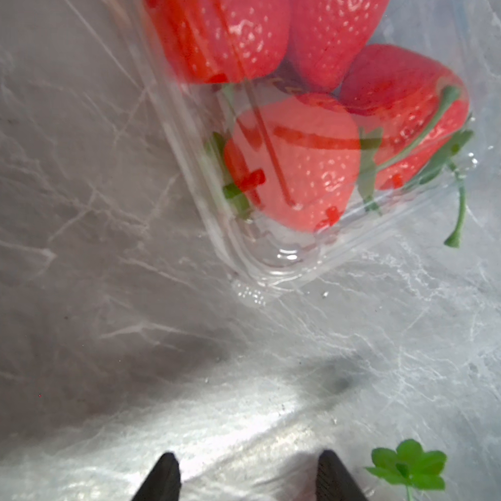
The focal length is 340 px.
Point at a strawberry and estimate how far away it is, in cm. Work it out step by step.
Position in the image: (222, 22)
Edges: (157, 30), (288, 30)
Size in pixels = 288 - 157 = 131 px
True size ≈ 3.3 cm
Distance from the camera = focal length * true size / size in pixels = 340 * 3.3 / 131 = 8.6 cm
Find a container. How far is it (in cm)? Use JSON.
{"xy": [319, 129], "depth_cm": 8.9}
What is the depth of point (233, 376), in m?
0.128
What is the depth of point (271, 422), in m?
0.136
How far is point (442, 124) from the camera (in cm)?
10.3
